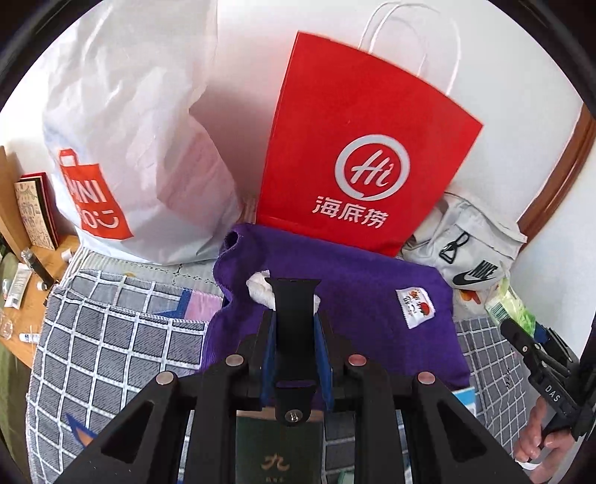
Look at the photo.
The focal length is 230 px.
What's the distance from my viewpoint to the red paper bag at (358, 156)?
21.3 cm

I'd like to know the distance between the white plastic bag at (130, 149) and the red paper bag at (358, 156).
20.6 cm

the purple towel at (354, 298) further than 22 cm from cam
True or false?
true

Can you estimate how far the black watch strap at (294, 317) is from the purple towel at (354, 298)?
20.4 cm

